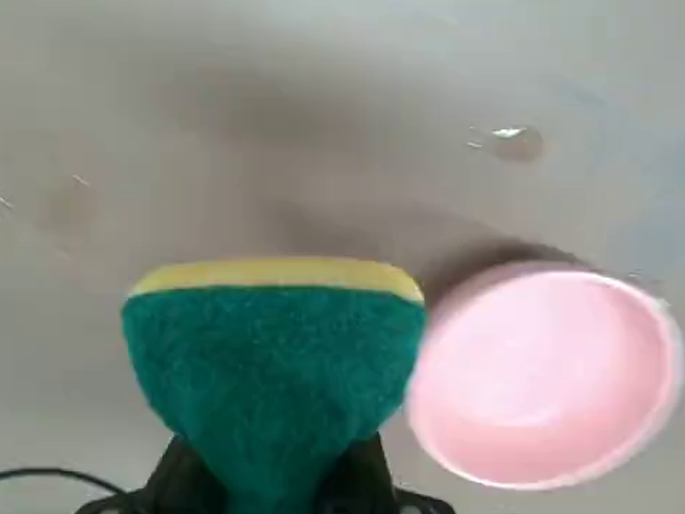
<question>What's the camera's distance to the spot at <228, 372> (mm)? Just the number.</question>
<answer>115</answer>
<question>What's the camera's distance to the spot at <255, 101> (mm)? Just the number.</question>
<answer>276</answer>
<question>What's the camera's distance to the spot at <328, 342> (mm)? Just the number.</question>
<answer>116</answer>
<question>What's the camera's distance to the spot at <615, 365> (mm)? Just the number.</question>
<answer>307</answer>
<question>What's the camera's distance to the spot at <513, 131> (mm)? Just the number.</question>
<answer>286</answer>
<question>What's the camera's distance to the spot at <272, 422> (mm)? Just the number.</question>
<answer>117</answer>
